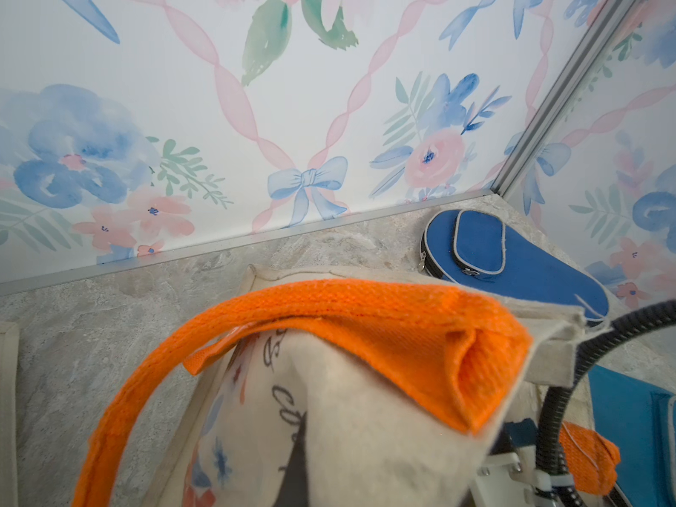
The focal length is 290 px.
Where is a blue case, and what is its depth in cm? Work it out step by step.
Position in the image: (475, 252)
Edge pixels: (423, 234), (602, 286)
Size in the image = sqrt((602 - 423)^2 + (286 - 234)^2) = 186 px
Real size ≈ 30.5 cm
Depth = focal length * real size / size in the image = 290 * 30.5 / 186 = 47.6 cm
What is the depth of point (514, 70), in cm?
49.0
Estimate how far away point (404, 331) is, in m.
0.078
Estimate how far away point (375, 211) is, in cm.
56.1
